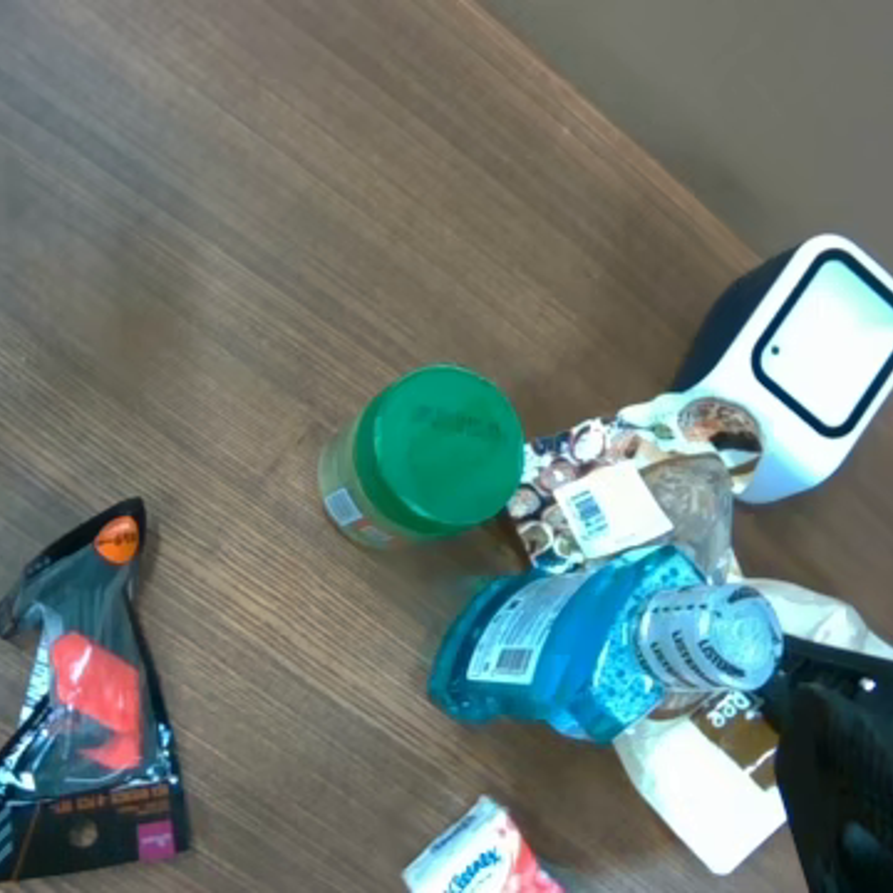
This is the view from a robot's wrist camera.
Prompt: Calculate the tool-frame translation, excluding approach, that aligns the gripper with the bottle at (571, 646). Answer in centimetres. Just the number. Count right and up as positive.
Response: [6.8, -11.2]

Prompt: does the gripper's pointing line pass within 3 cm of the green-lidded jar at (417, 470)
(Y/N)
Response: N

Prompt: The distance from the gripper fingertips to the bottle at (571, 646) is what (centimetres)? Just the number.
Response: 19.9

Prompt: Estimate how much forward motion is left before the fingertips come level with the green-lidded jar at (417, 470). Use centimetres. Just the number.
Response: 20.5

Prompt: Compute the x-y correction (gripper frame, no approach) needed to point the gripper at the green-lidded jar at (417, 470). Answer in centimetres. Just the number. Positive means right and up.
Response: [1.5, -7.2]

